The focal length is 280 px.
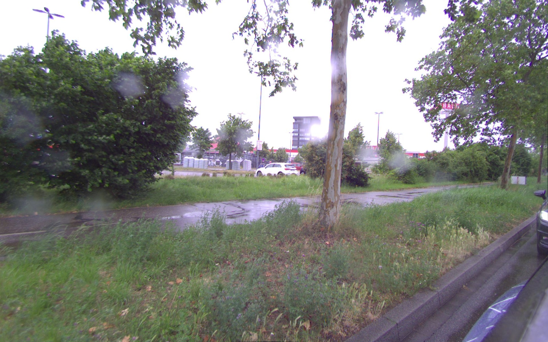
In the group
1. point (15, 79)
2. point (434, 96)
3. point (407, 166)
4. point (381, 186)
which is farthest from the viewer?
point (407, 166)

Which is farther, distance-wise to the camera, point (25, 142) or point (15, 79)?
point (15, 79)

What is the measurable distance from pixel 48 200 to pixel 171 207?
3199mm

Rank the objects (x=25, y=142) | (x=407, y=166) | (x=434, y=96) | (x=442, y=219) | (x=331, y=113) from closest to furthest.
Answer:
(x=331, y=113)
(x=442, y=219)
(x=25, y=142)
(x=434, y=96)
(x=407, y=166)

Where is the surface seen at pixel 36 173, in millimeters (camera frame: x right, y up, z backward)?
(-6463, -150, -7830)

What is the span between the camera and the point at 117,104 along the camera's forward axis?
8.86 meters

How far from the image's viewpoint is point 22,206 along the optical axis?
733 centimetres

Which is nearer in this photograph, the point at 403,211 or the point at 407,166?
the point at 403,211

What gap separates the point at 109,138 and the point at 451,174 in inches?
1282

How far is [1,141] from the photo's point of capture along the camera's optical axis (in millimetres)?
7350

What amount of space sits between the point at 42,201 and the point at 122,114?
3.14 metres

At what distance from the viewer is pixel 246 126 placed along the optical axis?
37.1 meters

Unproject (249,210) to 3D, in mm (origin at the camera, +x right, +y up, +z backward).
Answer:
(-629, -1260, -8718)

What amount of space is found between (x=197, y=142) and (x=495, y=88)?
50246 millimetres

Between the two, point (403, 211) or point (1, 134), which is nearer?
point (1, 134)

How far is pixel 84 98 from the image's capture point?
7.81 metres

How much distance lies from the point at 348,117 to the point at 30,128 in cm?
849

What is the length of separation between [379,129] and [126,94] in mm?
55955

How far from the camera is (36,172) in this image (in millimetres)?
7818

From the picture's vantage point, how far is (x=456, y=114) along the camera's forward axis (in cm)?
1576

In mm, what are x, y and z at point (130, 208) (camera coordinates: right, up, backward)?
(-4099, -1140, -8298)

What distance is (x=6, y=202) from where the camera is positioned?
25.0 ft

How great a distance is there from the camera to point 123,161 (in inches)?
329
